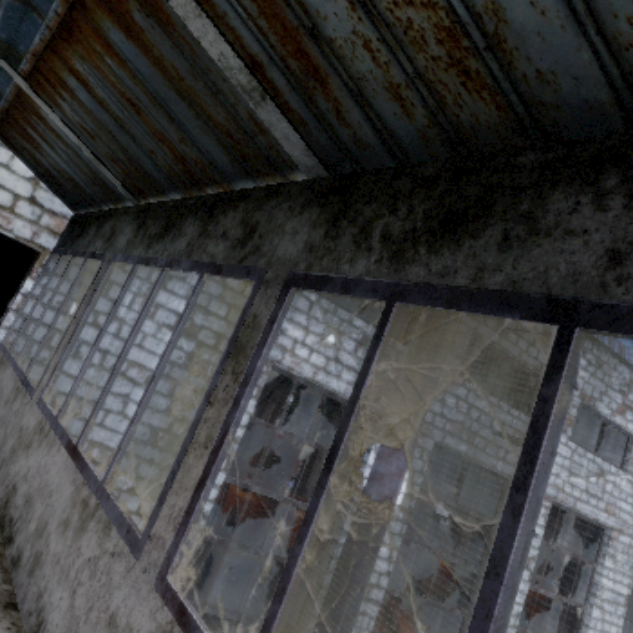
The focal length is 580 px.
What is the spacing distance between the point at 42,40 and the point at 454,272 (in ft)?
11.9

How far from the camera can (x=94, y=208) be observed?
706 cm

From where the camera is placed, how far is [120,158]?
4.91m

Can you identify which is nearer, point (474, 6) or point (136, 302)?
point (474, 6)

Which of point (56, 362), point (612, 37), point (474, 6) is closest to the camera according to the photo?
point (612, 37)

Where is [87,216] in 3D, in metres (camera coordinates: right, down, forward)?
(-3.03, -1.33, 7.27)

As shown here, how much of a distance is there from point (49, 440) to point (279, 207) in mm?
2771

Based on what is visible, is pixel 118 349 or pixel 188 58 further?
pixel 118 349

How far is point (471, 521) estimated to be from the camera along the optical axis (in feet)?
138

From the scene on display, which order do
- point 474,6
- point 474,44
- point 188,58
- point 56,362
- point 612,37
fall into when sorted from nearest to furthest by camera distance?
1. point 612,37
2. point 474,6
3. point 474,44
4. point 188,58
5. point 56,362

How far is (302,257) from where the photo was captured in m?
2.88

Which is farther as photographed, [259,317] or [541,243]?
[259,317]

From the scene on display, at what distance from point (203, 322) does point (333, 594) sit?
4993 millimetres

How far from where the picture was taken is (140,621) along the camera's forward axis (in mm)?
2676

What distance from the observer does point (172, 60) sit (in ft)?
9.96

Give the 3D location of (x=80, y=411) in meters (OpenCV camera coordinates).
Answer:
(-3.55, 1.37, 8.67)

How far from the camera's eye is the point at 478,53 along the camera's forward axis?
73.6 inches

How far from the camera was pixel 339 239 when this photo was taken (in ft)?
8.89

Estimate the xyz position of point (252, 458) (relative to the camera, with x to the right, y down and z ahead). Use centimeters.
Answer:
(-350, 707, 3136)

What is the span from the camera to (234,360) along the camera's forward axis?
2.97 m

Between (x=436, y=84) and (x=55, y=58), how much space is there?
3309mm

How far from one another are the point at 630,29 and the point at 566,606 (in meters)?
19.6

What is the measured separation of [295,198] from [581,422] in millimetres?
29261
